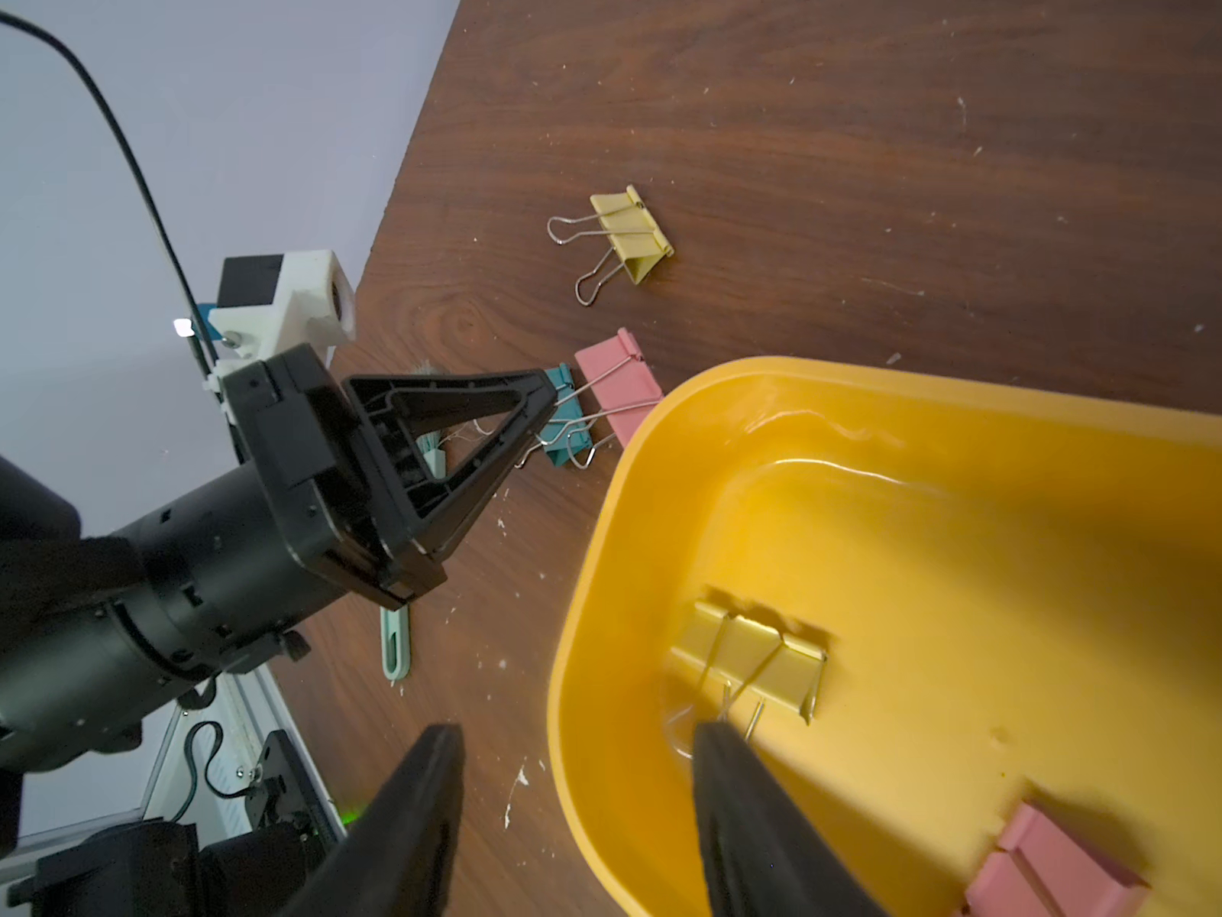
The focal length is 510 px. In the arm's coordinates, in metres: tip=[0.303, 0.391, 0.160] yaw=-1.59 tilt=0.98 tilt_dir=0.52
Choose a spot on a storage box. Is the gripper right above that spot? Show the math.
Storage box: at (593, 554)
Where the gripper would land: (772, 703)
Error right in the picture ≈ -0.040 m
Error up in the picture ≈ 0.048 m
Picture right, in the arm's axes = (cos(yaw), sin(yaw)) = (cos(-1.59), sin(-1.59)) = (-0.019, -1.000)
Picture up, in the arm's axes = (-sin(yaw), cos(yaw)) = (1.000, -0.019)
Move = error right * picture right + error up * picture up = -0.040 * (-0.019, -1.000) + 0.048 * (1.000, -0.019) = (0.049, 0.039) m
Target = tip + move = (0.303, 0.391) + (0.049, 0.039) = (0.352, 0.430) m
Length of the move = sqrt(0.049^2 + 0.039^2) = 0.063 m
Lined up (within 0.02 m)? 0.063 >= 0.02, so no
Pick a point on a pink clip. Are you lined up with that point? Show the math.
Pink clip: at (1053, 873)
Where the gripper would land: (772, 703)
Error right in the picture ≈ 0.072 m
Error up in the picture ≈ -0.037 m
Picture right, in the arm's axes = (cos(yaw), sin(yaw)) = (cos(-1.59), sin(-1.59)) = (-0.019, -1.000)
Picture up, in the arm's axes = (-sin(yaw), cos(yaw)) = (1.000, -0.019)
Move = error right * picture right + error up * picture up = 0.072 * (-0.019, -1.000) + (-0.037) * (1.000, -0.019) = (-0.038, -0.071) m
Target = tip + move = (0.303, 0.391) + (-0.038, -0.071) = (0.265, 0.320) m
Length of the move = sqrt((-0.038)^2 + (-0.071)^2) = 0.081 m
Lined up (within 0.02 m)? 0.081 >= 0.02, so no
